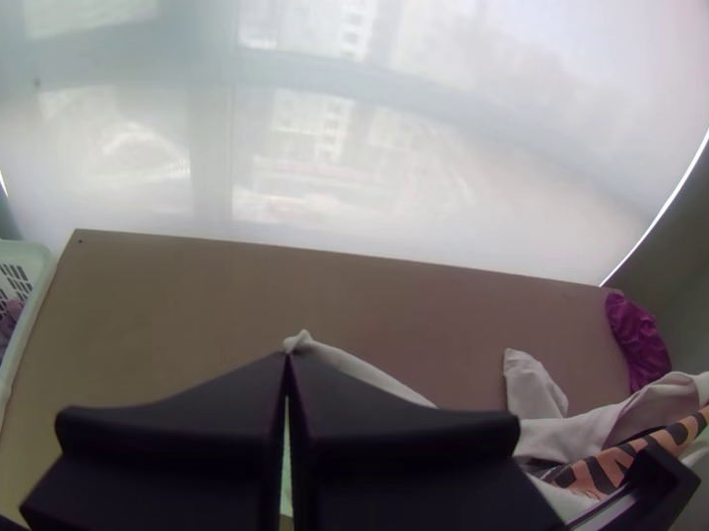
What's the depth to point (190,268)?
1. 0.19 m
2. 0.41 m
Answer: 2
Point (70,30) or point (19,367): which one is nearer the camera?
1. point (19,367)
2. point (70,30)
Answer: 1
Of the two, point (214,342) and point (491,133), which is closest to the camera?
1. point (214,342)
2. point (491,133)
Answer: 1
